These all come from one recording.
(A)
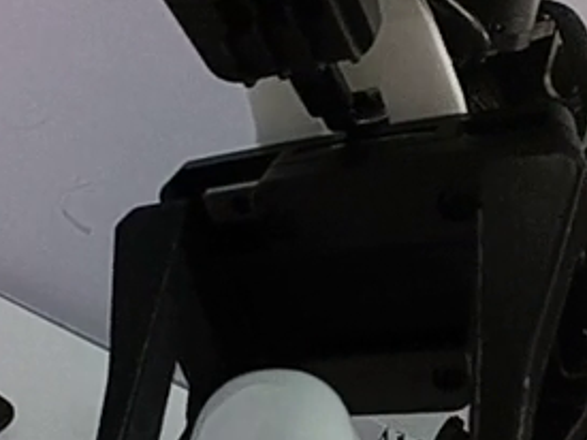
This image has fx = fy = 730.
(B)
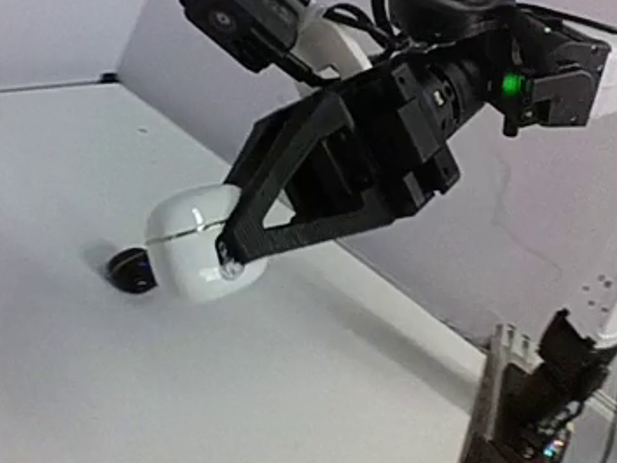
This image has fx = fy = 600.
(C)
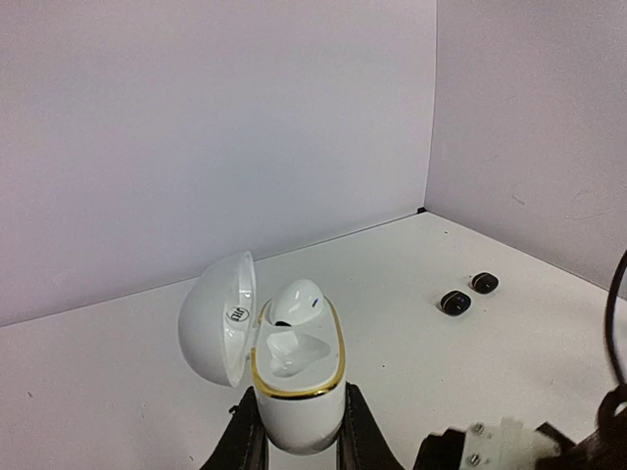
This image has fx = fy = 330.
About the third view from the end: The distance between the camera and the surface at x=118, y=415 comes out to 0.13 meters.
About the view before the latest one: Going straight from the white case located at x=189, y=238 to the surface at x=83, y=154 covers 0.51 meters.
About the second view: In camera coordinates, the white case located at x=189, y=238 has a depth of 0.23 meters.
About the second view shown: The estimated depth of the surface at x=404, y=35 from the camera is 0.31 meters.
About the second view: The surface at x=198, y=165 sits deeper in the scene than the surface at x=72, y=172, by 0.18 meters.
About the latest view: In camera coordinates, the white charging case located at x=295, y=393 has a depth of 0.06 meters.
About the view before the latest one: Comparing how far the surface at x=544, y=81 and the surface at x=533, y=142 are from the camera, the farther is the surface at x=533, y=142.
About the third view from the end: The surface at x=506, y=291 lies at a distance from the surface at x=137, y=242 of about 0.08 meters.
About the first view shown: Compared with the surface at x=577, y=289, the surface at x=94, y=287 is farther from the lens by 0.71 meters.
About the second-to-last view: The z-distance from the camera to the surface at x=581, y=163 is 0.75 meters.
